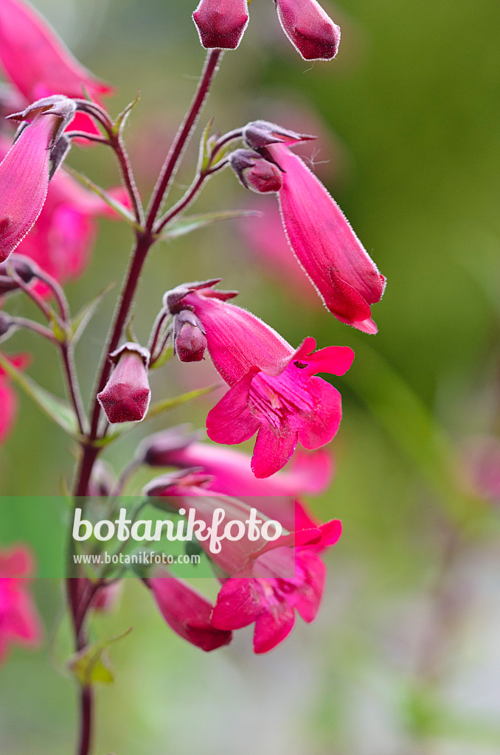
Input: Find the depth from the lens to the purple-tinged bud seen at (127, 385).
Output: 0.143 m
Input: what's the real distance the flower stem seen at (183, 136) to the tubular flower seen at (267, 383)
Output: 0.039 m
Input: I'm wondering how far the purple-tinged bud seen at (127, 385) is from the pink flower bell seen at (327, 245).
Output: 0.037 m
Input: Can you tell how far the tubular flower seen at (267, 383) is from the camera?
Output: 0.161 m
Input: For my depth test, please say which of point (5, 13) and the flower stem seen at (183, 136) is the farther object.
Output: point (5, 13)
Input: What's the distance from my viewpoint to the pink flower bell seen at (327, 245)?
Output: 0.155 m
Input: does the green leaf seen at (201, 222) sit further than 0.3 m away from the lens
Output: no
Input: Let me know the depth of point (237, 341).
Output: 0.153 m
